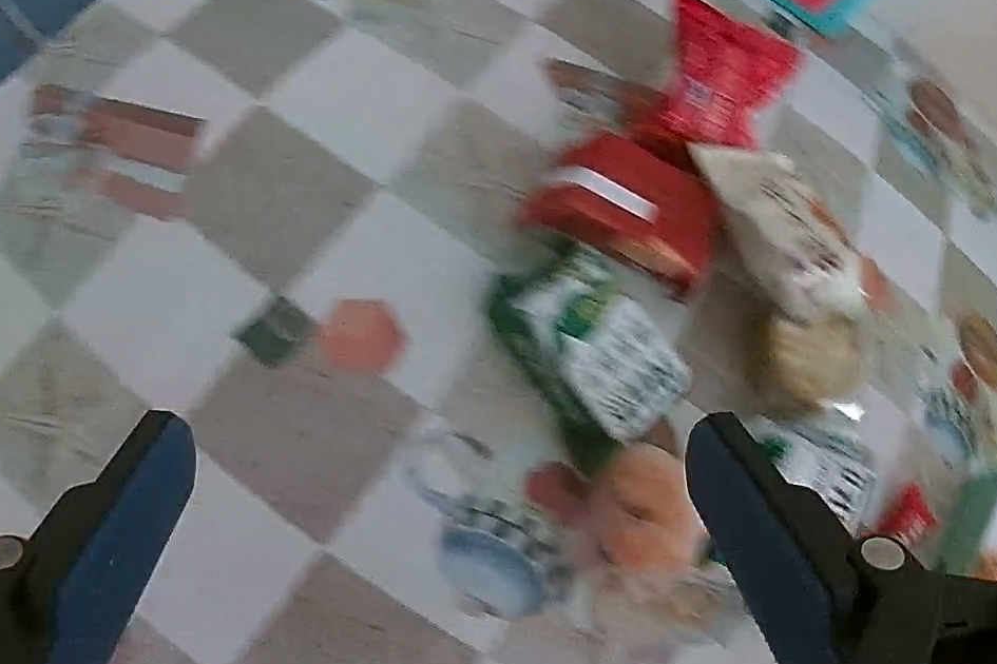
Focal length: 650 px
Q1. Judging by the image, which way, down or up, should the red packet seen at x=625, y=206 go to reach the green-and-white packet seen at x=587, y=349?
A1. down

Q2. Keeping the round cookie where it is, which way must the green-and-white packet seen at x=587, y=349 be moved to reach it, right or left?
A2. right

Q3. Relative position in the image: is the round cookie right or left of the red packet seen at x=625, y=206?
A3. right

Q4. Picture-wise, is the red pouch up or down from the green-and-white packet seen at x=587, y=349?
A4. up

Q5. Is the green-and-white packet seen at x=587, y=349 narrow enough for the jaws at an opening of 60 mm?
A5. yes

